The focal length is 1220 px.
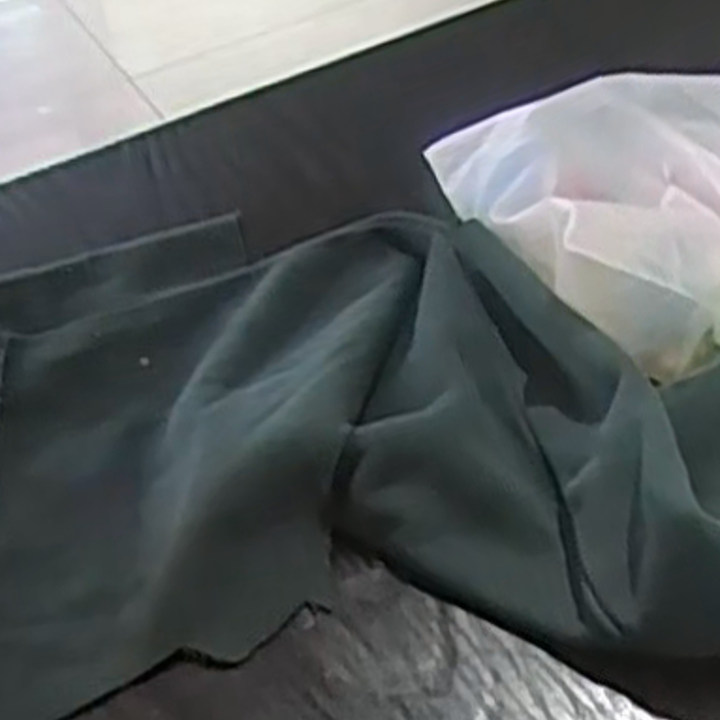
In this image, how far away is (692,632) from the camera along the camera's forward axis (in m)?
0.325

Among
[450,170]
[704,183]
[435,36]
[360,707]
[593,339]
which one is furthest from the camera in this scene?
[435,36]

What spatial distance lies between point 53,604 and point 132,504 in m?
0.039

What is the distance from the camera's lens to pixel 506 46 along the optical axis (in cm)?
57.3

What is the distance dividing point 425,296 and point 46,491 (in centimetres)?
14.1

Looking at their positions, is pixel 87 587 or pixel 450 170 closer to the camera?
pixel 87 587

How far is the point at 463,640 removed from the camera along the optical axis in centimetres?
35.1

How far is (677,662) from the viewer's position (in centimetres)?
33.4

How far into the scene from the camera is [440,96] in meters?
0.554

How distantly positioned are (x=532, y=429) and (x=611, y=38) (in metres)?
0.266

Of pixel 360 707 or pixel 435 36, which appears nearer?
pixel 360 707

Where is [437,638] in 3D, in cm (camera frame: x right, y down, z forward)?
(2.3, 8.2, 35.3)

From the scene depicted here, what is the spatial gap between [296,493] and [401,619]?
4.9 cm

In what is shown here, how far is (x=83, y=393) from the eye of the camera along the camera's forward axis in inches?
16.59

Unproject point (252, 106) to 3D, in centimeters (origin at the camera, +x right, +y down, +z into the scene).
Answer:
(-4.6, -11.2, 54.9)

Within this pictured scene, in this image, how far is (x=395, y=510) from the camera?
1.220 ft

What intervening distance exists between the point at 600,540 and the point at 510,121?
7.53 inches

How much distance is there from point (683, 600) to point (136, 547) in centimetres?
16.5

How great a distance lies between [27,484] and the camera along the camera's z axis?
0.398 meters

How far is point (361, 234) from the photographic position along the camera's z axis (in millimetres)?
453

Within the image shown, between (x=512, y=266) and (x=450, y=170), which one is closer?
(x=512, y=266)

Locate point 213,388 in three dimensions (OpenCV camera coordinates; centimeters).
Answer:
(-4.8, 1.0, 41.0)

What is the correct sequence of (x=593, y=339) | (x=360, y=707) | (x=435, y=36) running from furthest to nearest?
(x=435, y=36) → (x=593, y=339) → (x=360, y=707)
